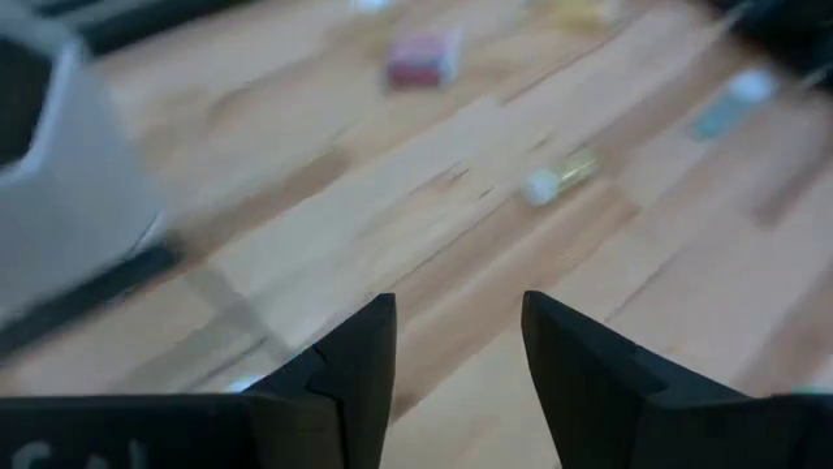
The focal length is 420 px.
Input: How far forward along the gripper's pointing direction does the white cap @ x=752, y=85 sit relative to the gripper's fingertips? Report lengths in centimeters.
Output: 29.6 centimeters.
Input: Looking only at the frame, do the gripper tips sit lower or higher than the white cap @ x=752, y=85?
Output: Lower.
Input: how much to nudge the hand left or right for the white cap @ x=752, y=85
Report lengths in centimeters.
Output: Right: 28.1 centimeters.
